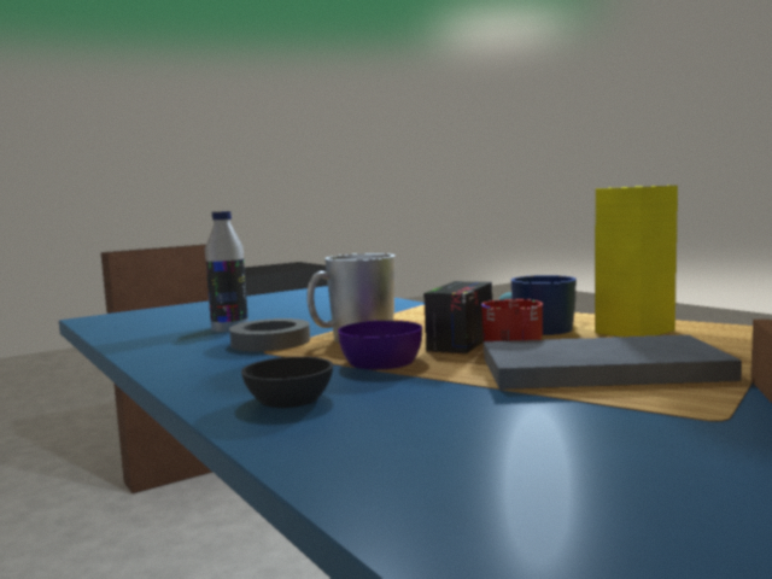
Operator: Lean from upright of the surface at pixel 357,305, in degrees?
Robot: 3
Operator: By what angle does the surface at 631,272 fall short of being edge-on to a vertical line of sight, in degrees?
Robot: 0
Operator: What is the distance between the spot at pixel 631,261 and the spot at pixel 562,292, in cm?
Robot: 10.0
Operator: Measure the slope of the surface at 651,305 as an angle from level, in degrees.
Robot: 90
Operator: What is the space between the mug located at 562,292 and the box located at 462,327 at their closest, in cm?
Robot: 3.8
